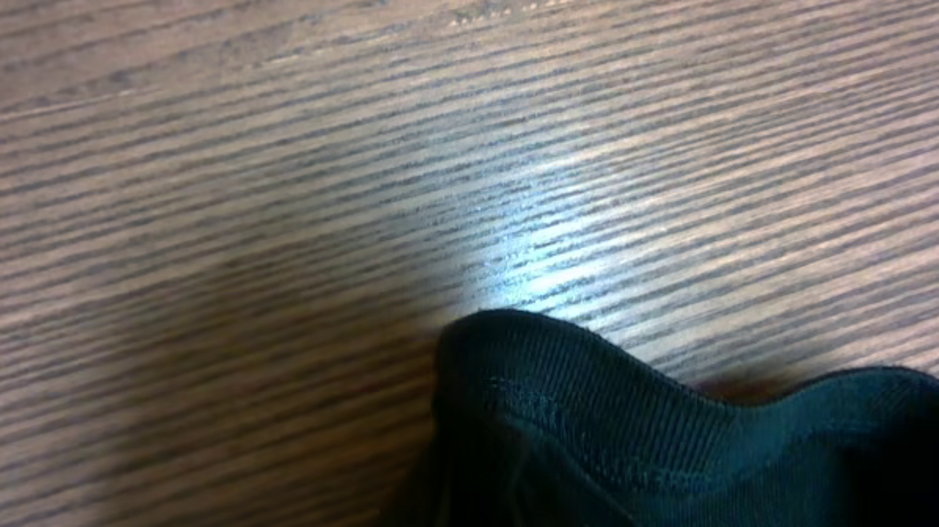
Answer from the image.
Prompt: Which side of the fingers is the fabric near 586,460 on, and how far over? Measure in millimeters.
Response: Estimate: 21 millimeters right.

